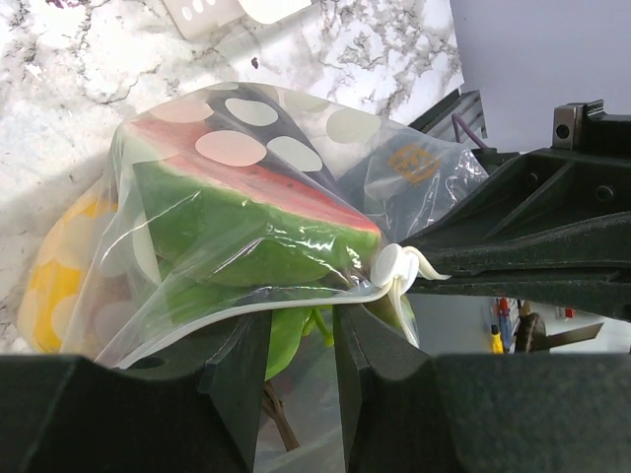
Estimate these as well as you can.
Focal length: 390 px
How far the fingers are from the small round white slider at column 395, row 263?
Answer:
1.6 inches
